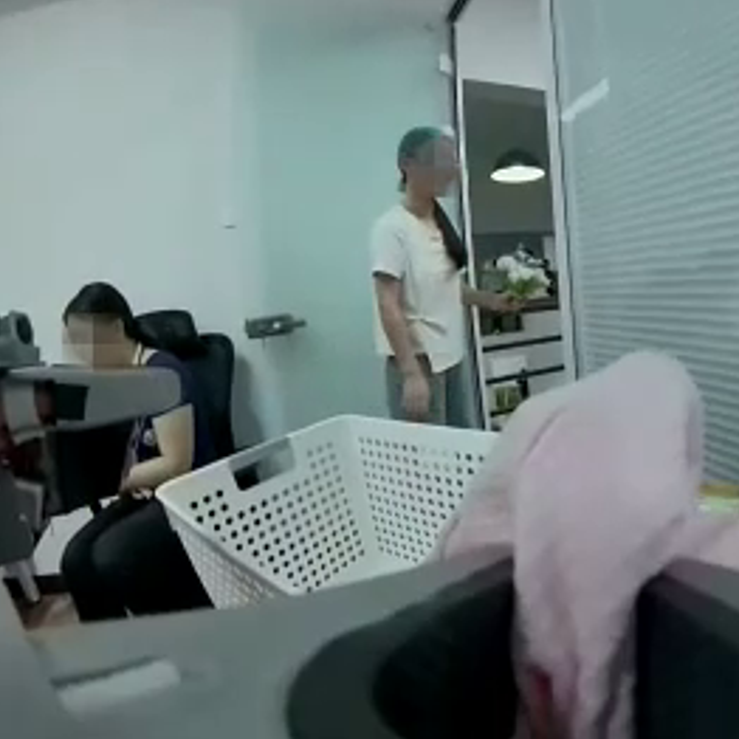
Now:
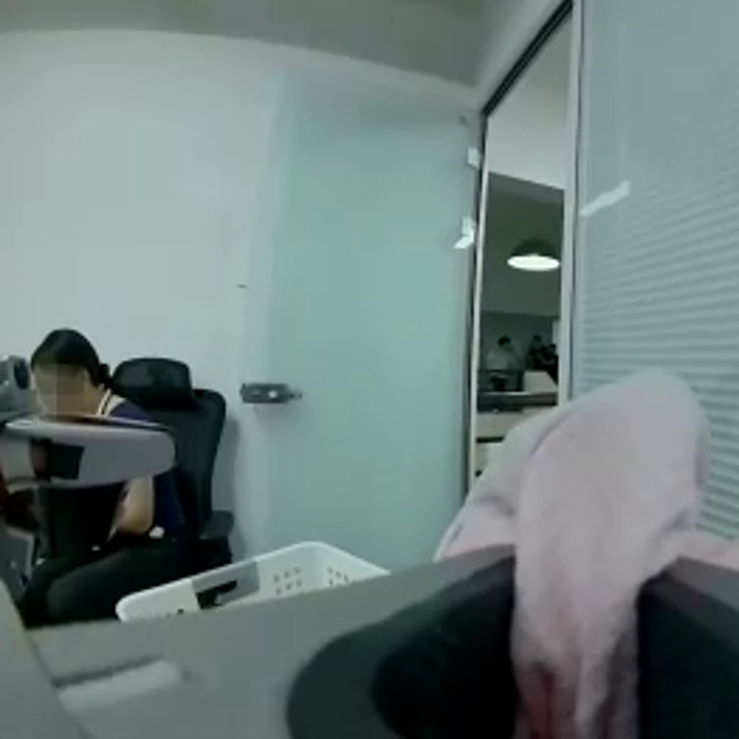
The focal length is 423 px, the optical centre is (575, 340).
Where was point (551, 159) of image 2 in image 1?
[528, 57]
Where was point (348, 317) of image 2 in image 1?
[339, 241]
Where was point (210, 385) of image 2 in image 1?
[214, 328]
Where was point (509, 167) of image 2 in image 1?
[484, 72]
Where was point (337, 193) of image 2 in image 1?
[311, 119]
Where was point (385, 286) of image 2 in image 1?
[372, 205]
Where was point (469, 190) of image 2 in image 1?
[445, 99]
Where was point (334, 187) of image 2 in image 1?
[307, 114]
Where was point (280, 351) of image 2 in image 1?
[277, 283]
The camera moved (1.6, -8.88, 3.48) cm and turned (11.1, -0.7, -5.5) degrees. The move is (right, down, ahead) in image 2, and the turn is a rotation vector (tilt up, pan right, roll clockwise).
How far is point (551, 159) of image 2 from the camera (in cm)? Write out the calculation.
In image 1: (528, 57)
Lens distortion: too large to triangulate
Depth ≈ 237.1 cm
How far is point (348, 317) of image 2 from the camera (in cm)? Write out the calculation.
In image 1: (339, 241)
Lens distortion: too large to triangulate
Depth ≈ 163.3 cm
